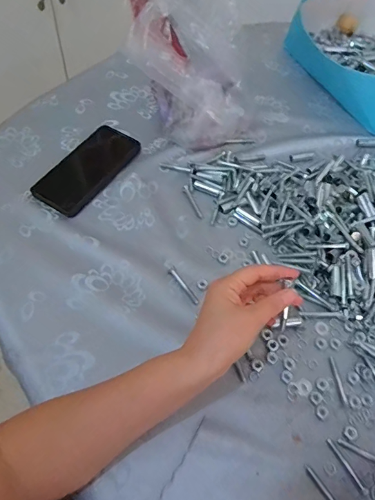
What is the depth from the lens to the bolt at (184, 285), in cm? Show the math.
Edges: (169, 268), (198, 304)
Actual size across the line of sight ~ 5.7 cm
Apparent size = sqrt((198 - 169)**2 + (304 - 268)**2) = 46 px
Focal length ~ 400 px
Depth = focal length * actual size / apparent size = 400 * 5.7 / 46 = 49.6 cm
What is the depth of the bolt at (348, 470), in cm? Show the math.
Edges: (327, 438), (366, 495)
Actual size across the line of sight ~ 6.8 cm
Apparent size = sqrt((366 - 327)**2 + (495 - 438)**2) = 69 px
Depth = focal length * actual size / apparent size = 400 * 6.8 / 69 = 39.4 cm
